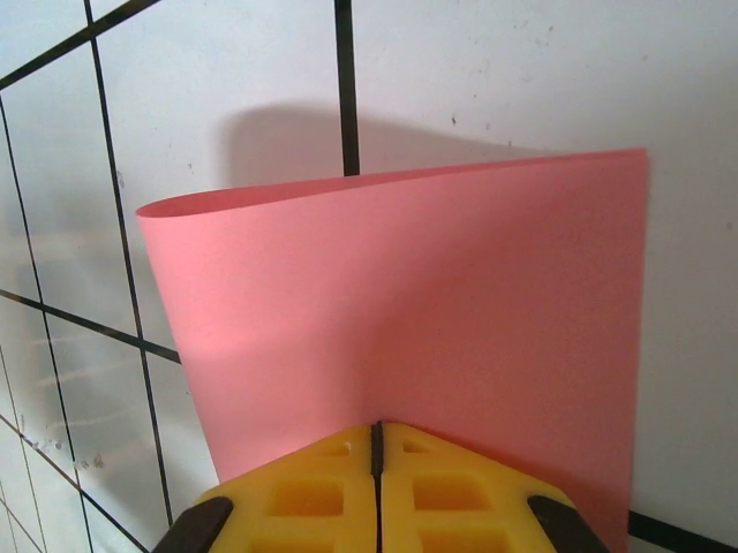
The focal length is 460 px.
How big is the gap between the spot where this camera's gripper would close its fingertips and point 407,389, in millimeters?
18

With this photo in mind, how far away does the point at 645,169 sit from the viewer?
0.185 feet

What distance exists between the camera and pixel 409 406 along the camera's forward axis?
8.4 cm

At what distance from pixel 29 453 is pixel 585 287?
1.178ft

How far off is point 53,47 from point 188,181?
0.088 meters

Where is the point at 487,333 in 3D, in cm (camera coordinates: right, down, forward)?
(1.9, 0.8, 7.2)

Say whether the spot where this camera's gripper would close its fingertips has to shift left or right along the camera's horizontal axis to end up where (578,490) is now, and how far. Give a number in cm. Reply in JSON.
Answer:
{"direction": "right", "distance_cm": 3.0}

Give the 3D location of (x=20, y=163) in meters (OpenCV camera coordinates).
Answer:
(-0.153, -0.052, 0.198)

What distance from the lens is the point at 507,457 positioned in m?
0.076

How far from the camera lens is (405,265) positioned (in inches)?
2.98

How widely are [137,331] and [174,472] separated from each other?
52mm

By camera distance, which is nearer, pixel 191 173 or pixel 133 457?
pixel 191 173

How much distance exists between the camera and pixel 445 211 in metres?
0.070

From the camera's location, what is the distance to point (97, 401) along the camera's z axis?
0.644 ft

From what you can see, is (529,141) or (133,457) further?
(133,457)

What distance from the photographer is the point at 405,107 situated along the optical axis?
0.076m

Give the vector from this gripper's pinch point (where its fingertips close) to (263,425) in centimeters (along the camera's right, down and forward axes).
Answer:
(-2.7, 0.0, 1.4)

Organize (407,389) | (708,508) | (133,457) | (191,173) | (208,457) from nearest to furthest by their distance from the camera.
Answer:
(708,508), (407,389), (191,173), (208,457), (133,457)

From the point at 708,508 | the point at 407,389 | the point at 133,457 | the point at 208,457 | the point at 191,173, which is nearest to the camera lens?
the point at 708,508

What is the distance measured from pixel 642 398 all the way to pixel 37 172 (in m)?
0.224

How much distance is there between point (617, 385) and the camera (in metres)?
0.063

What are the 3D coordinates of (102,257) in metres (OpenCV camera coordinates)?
(-0.096, -0.009, 0.163)

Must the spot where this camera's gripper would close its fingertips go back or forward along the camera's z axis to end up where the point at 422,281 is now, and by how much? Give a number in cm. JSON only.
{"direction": "back", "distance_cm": 1.8}

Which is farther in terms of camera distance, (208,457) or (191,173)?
(208,457)

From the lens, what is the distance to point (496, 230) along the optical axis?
67 millimetres

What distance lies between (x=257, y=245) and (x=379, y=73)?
0.125 ft
